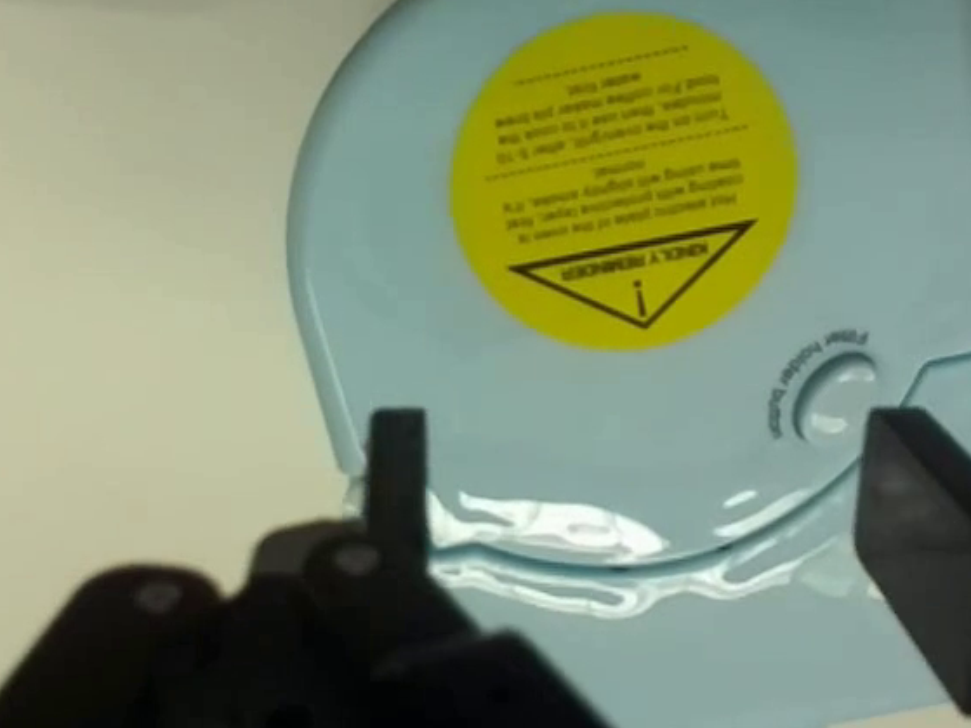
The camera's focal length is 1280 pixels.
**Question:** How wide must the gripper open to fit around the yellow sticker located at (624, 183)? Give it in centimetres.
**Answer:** 6.5 centimetres wide.

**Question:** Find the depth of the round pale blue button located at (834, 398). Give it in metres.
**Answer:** Estimated at 0.249 metres.

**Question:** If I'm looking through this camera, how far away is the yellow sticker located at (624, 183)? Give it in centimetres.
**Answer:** Depth: 23.9 centimetres.

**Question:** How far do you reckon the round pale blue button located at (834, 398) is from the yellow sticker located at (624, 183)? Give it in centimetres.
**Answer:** Straight line: 6.0 centimetres.

